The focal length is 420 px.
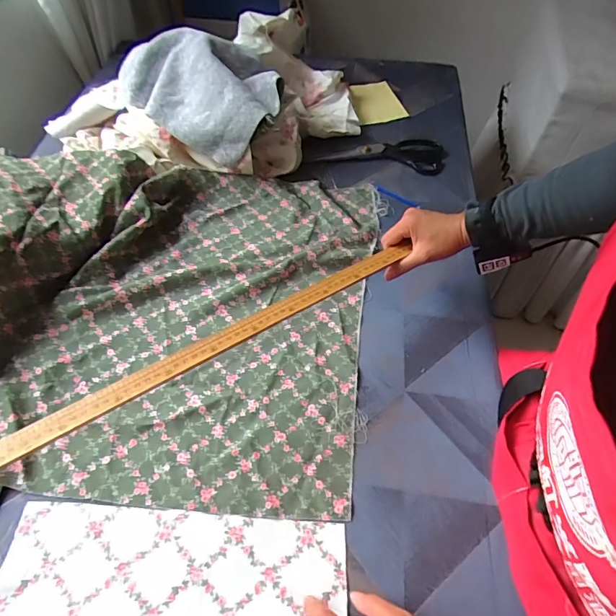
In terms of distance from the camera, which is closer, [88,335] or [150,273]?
[88,335]

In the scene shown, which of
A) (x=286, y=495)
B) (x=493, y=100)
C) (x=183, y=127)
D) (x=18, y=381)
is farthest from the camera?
(x=493, y=100)

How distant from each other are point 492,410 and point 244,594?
1.192 feet

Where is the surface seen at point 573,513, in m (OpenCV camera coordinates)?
(0.155, 0.120, 0.246)

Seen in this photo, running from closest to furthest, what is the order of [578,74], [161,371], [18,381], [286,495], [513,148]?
[161,371] < [286,495] < [18,381] < [578,74] < [513,148]

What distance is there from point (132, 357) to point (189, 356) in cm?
19.9

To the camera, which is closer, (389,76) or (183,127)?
(183,127)

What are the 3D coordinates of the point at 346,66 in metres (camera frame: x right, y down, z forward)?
(0.094, -0.591, 1.030)

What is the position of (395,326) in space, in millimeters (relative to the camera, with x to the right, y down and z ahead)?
(129, 27, 621)

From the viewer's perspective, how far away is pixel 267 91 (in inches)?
29.02

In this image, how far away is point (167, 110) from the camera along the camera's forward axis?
0.732 metres

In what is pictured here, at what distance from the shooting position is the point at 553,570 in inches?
13.25

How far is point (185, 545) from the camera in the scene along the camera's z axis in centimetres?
45.8

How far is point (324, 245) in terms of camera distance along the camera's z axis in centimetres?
68.2

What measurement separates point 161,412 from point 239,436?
4.20 inches

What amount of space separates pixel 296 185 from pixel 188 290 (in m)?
0.286

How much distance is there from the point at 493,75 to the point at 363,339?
1.128m

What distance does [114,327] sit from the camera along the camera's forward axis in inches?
24.17

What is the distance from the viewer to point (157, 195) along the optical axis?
2.322 feet

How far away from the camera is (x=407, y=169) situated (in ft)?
2.669

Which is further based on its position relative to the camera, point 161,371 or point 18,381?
point 18,381

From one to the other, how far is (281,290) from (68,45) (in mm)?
877

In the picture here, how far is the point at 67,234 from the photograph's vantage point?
622 mm
